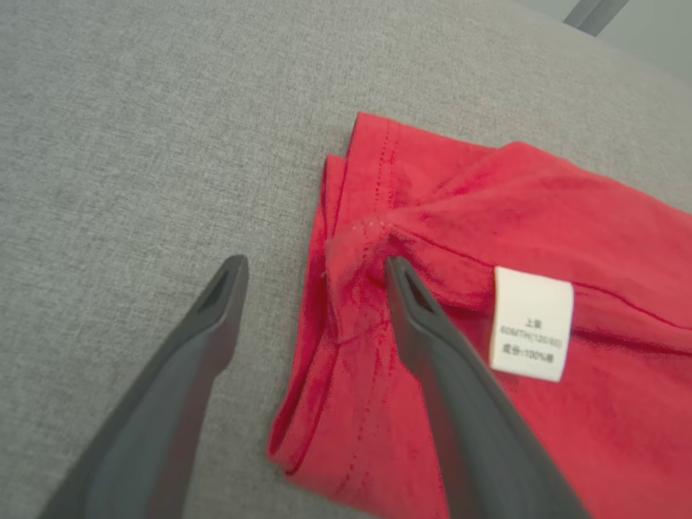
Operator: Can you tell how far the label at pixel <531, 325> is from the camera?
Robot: 11.2cm
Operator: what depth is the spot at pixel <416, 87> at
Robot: 18.5cm
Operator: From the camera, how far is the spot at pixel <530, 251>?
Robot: 12.1cm
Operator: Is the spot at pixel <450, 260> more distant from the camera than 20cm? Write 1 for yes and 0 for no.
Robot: 0
